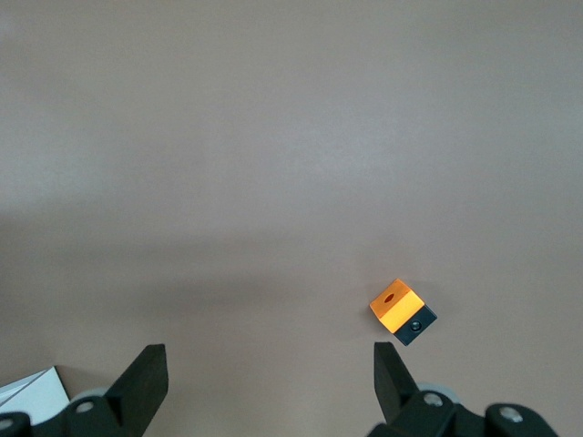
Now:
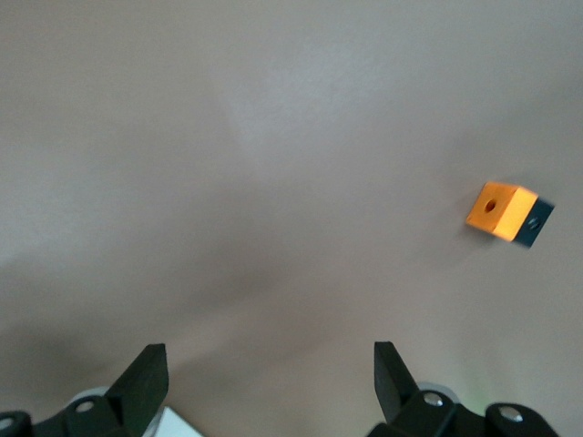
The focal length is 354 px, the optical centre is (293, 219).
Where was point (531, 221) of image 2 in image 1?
[414, 323]
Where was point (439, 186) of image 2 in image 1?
[356, 266]
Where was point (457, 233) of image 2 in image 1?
[359, 312]
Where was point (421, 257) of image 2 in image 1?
[321, 320]
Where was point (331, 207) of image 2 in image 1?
[260, 248]
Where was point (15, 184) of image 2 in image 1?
[17, 131]
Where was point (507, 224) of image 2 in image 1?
[392, 317]
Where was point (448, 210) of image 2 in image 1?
[357, 289]
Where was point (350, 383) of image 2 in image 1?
[222, 411]
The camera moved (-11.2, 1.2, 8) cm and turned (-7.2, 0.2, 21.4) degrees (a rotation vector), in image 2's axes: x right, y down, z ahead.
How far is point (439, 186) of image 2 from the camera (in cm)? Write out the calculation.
In image 1: (356, 266)
Lens distortion: small
Without the rotation = (356, 266) rotated by (7.2, -0.2, -21.4) degrees = (359, 196)
Disparity in x = 359 - 439 = -80 px
Pixels from centre = 359 - 293 = 66 px
Depth = (focal length × move right - pixels from centre × move ahead) / disparity = (354 × (-11.2) - 66 × 8) / (-80) = (-3964.8 - 528) / (-80) = -4492.8 / (-80) = 56.2 cm
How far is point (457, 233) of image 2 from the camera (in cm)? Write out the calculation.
In image 1: (359, 312)
Lens distortion: small
Without the rotation = (359, 312) rotated by (7.2, -0.2, -21.4) degrees = (377, 237)
Disparity in x = 377 - 457 = -80 px
Pixels from centre = 377 - 293 = 84 px
Depth = (focal length × move right - pixels from centre × move ahead) / disparity = (354 × (-11.2) - 84 × 8) / (-80) = (-3964.8 - 672) / (-80) = -4636.8 / (-80) = 58.0 cm
